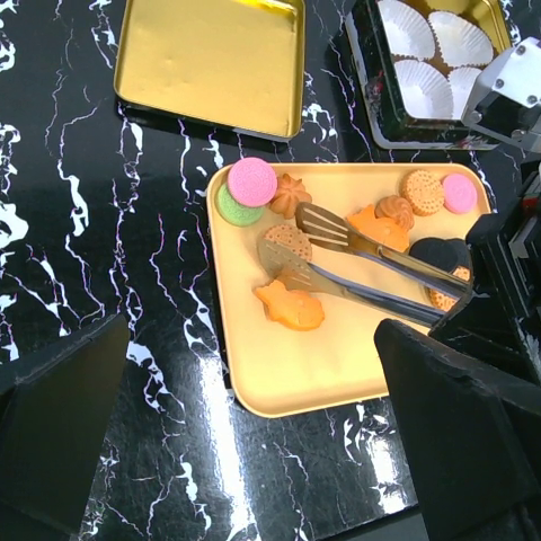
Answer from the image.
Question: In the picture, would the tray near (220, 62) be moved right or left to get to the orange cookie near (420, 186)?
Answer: Right.

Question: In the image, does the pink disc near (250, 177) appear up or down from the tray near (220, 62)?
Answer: Down.

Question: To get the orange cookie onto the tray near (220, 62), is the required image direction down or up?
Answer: Up.

